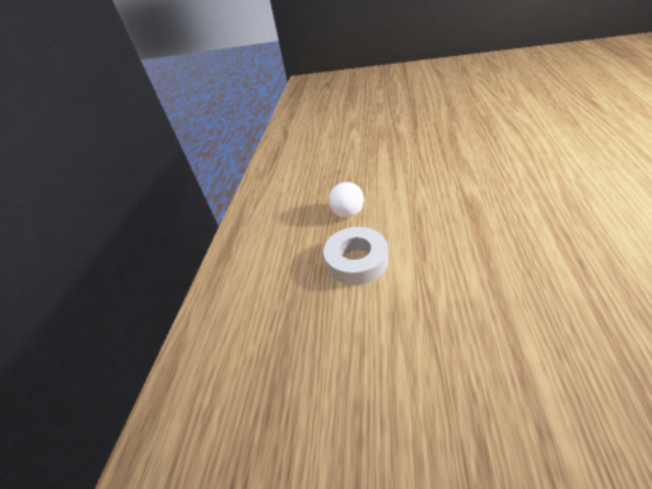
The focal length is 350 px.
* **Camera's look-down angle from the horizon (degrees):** 43°
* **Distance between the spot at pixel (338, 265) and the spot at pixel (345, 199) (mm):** 87 millimeters
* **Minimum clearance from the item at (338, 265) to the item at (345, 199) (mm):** 28 millimeters
